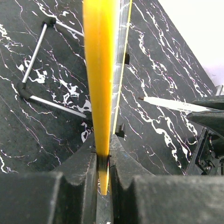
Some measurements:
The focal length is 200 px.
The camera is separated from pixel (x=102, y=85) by 0.064 metres.
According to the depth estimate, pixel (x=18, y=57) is 0.277 metres from the camera.
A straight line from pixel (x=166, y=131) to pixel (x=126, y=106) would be 0.116 metres long.
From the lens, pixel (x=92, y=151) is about 0.105 metres away.
